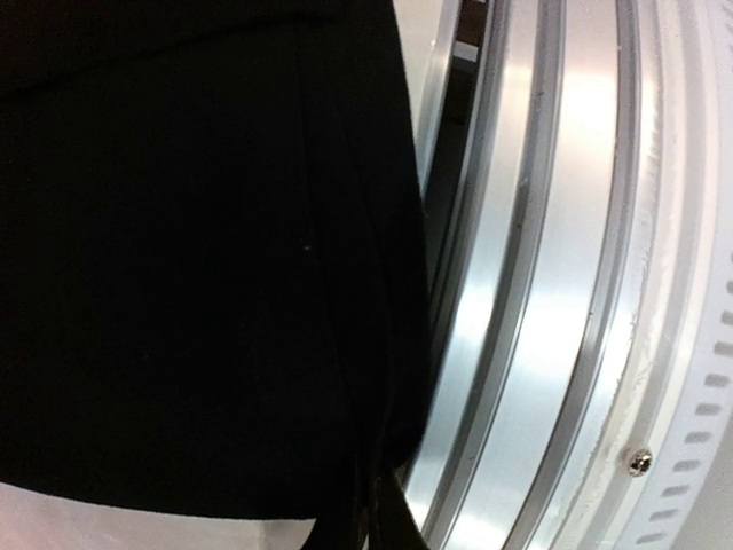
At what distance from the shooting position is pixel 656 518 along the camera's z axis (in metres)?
0.098

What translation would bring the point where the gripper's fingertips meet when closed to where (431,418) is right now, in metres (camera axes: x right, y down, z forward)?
(0.017, -0.014, 0.002)

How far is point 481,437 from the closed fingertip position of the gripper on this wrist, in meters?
0.032

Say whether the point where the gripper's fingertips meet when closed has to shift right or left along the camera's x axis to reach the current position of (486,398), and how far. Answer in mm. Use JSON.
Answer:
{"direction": "right", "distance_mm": 32}

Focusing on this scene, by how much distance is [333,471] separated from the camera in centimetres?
9.0

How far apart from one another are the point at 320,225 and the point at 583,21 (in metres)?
0.102

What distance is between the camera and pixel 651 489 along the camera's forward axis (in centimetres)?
9.7

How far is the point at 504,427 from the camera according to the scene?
9.5 cm

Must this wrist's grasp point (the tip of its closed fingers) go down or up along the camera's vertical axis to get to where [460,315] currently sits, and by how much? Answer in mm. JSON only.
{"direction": "up", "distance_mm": 41}

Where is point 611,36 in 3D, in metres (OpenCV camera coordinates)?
(0.078, -0.073, 0.091)

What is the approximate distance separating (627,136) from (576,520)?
122mm

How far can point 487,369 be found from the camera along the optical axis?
9.4cm

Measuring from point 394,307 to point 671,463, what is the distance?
11.9 cm

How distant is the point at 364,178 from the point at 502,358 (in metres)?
0.056

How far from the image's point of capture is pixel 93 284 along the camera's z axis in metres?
0.085

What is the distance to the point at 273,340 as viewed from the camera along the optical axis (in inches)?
3.44

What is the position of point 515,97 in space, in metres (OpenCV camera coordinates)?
(0.040, -0.045, 0.091)

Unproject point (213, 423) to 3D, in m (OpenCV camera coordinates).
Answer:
(-0.038, 0.039, 0.088)

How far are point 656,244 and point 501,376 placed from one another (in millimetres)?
62

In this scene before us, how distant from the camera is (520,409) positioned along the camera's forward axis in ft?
0.311

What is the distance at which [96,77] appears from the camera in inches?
3.20

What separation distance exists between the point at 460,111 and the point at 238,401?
9.2 centimetres
